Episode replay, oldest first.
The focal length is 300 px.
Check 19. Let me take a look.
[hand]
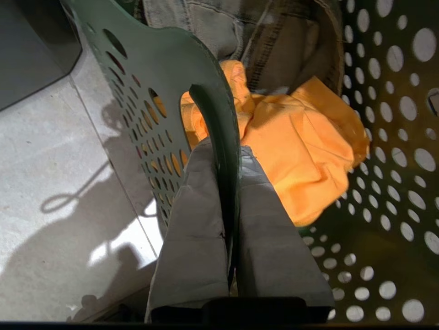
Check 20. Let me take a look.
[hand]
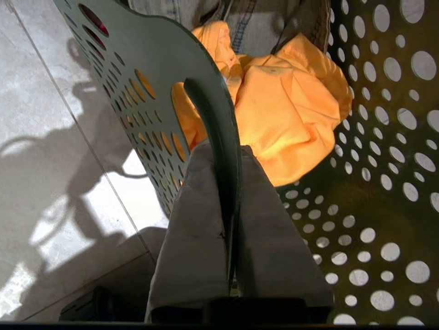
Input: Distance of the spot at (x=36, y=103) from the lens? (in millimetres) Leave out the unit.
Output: 424
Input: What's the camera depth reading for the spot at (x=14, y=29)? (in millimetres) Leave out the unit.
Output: 401
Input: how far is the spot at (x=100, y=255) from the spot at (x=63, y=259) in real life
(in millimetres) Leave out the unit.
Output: 59
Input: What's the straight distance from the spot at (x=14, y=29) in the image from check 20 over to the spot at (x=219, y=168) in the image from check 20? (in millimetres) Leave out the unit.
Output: 459
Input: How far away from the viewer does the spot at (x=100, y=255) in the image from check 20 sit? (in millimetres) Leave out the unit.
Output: 482
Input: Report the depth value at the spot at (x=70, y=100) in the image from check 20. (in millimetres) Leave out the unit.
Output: 441
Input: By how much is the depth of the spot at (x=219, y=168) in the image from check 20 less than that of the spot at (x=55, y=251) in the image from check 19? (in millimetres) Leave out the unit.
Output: 432
